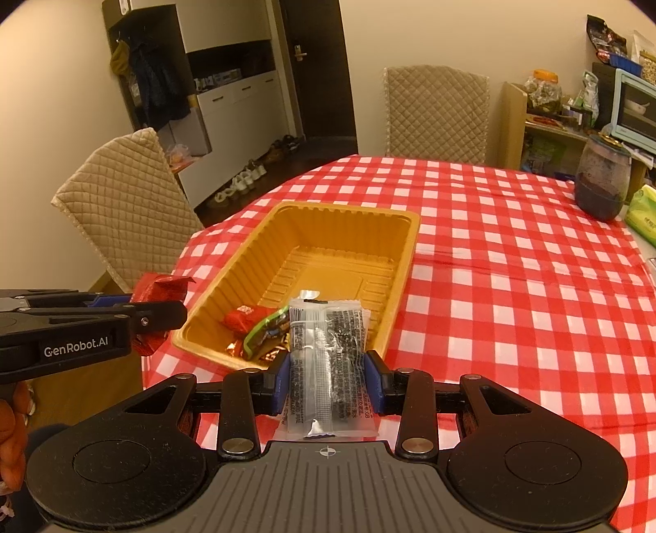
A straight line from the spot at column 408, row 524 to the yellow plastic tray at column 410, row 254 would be 31.3 cm long.
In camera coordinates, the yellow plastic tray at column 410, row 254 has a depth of 33.1 cm.
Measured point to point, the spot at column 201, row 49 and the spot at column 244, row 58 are 69.5 cm apart.
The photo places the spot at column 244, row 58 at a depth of 225.7 cm.
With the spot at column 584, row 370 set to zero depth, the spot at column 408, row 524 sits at -21.2 cm.
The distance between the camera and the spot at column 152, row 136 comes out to 82.3 cm.
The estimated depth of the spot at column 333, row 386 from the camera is 12.8 cm.
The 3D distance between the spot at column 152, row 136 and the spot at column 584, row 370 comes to 120.6 cm.
